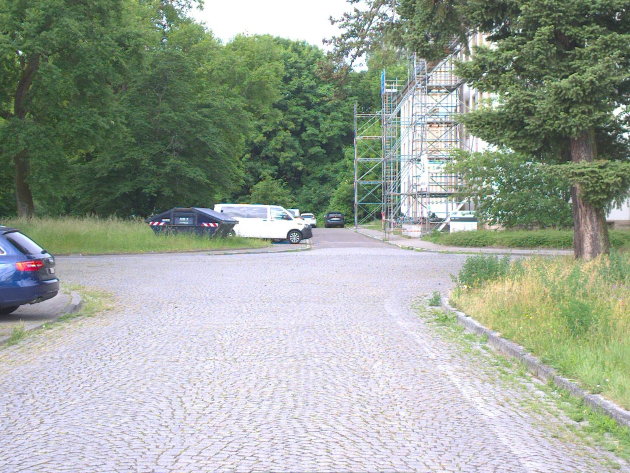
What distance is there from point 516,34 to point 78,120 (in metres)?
44.5

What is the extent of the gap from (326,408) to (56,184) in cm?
6011

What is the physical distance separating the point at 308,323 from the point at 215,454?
11.2 m

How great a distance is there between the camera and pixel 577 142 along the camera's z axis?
1130 inches

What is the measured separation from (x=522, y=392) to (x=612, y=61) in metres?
15.0

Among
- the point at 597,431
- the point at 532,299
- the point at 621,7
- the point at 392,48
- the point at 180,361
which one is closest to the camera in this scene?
the point at 597,431

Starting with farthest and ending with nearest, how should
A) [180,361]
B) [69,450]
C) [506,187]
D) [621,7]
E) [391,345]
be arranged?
[506,187]
[621,7]
[391,345]
[180,361]
[69,450]

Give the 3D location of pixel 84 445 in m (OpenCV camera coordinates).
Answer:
(-1.51, 1.36, 8.85)

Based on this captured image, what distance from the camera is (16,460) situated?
26.9 feet

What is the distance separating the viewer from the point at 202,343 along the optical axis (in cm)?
1610

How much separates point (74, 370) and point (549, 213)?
145 feet

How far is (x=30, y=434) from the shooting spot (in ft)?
30.6

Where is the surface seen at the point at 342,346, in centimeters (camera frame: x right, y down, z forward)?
(32, 129, 1588)

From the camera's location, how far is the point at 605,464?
29.9ft

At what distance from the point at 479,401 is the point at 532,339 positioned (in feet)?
13.4

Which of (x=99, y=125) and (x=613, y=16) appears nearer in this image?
(x=613, y=16)

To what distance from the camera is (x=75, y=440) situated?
355 inches

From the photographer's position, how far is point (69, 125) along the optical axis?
74.7 meters

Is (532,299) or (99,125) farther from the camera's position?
(99,125)

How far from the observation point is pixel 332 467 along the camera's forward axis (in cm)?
825

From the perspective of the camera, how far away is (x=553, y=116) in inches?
1040

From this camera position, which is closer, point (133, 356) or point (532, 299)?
point (133, 356)

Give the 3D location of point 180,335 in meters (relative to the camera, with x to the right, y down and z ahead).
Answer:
(-1.73, 1.26, 17.31)
